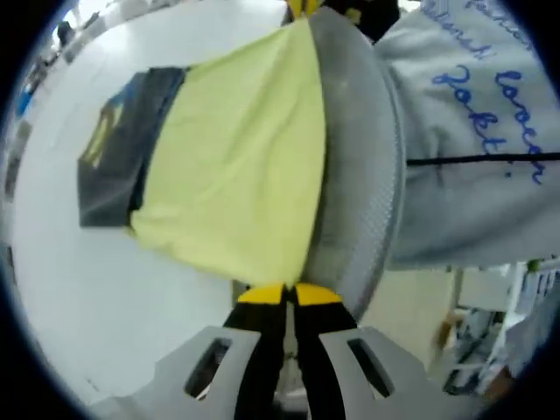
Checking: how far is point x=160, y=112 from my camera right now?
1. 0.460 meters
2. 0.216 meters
2.
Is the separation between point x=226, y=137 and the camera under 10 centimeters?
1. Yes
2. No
2.
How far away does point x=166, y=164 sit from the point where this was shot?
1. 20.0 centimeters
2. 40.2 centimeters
1.
